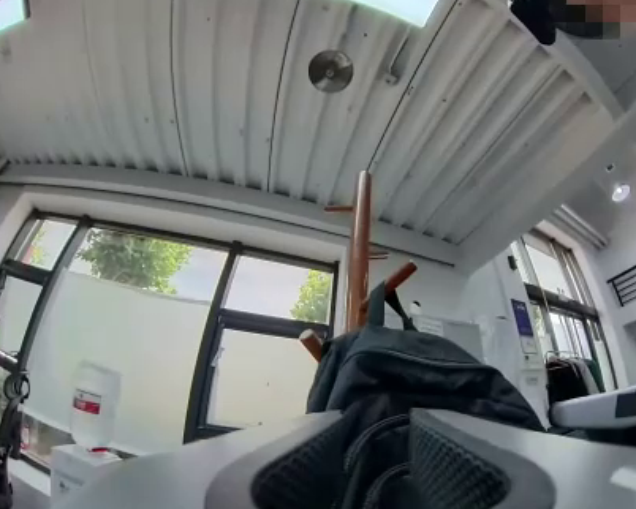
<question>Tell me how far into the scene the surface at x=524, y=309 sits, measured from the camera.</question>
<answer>2.23 meters</answer>
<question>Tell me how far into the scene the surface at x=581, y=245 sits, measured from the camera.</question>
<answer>3.72 meters</answer>
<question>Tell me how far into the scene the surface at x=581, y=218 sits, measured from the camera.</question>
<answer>3.48 meters</answer>
